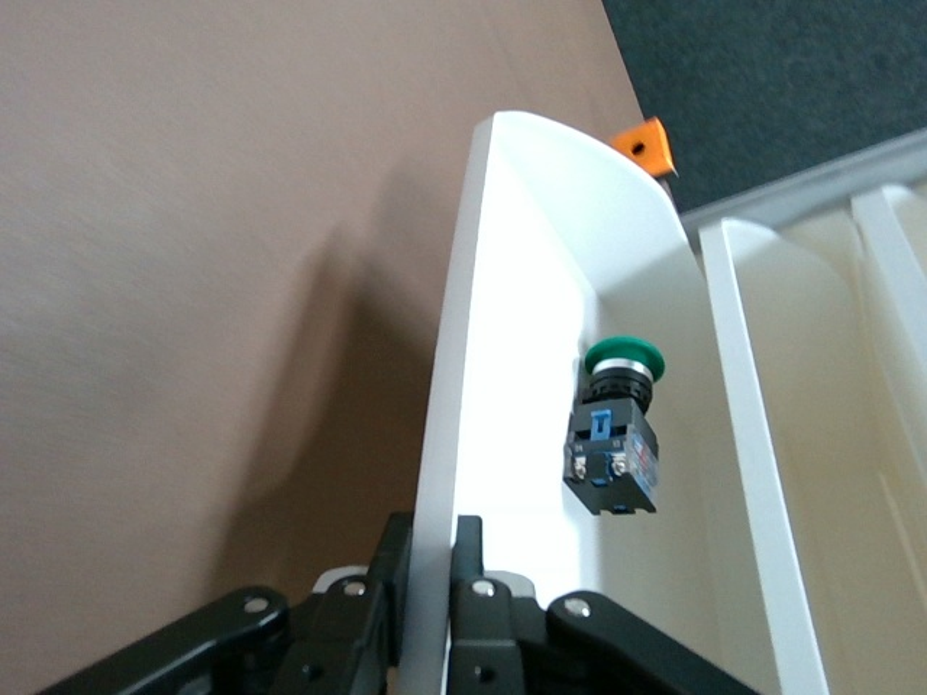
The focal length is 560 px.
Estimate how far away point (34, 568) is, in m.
0.143
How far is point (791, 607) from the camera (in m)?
0.178
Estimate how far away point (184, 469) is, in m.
0.182
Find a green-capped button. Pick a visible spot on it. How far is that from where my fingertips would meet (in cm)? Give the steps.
Where the fingertips would meet: at (432, 565), depth ≈ 16.4 cm
Green-capped button: at (619, 346), depth ≈ 26.4 cm
Ahead = object depth - fingertip depth = 26.4 - 16.4 = 10.0 cm
Right of the fingertips ≈ 8.1 cm
Down from the fingertips ≈ -6.6 cm
Total distance = √(ahead² + right² + down²) = √(10.0² + 8.1² + (-6.6)²) = 14.5 cm
